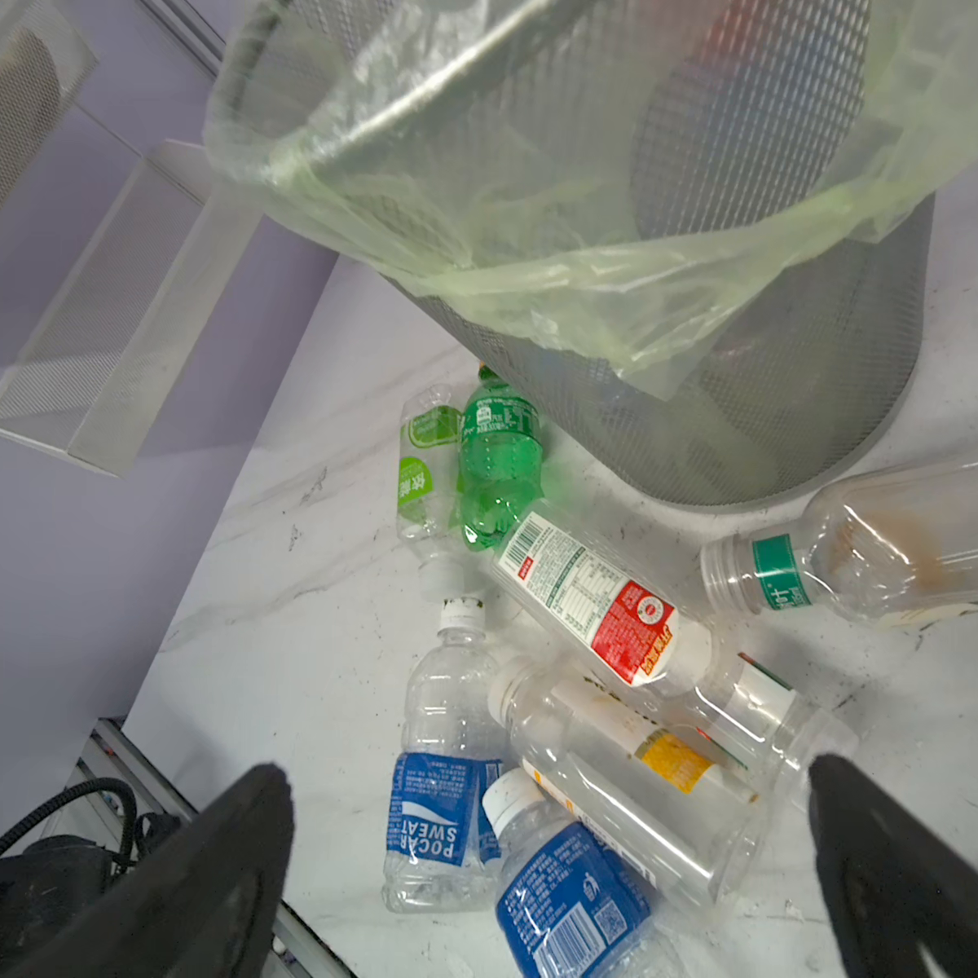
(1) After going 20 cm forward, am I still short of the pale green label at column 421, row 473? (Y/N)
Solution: Y
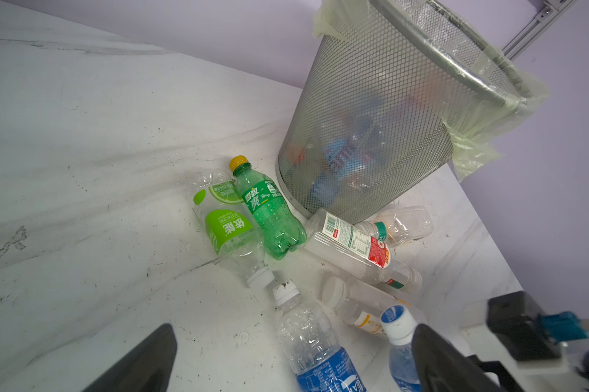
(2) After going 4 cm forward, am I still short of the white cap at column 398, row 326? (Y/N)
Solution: Y
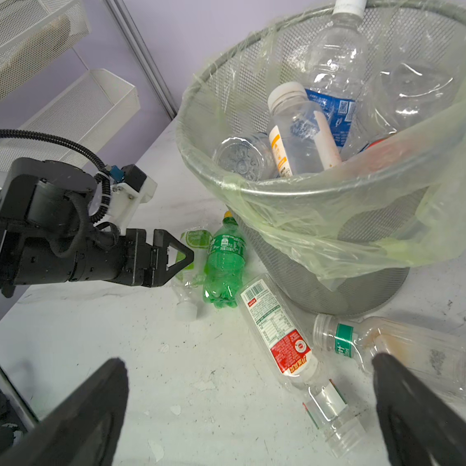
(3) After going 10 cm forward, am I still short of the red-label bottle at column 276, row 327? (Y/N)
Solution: Y
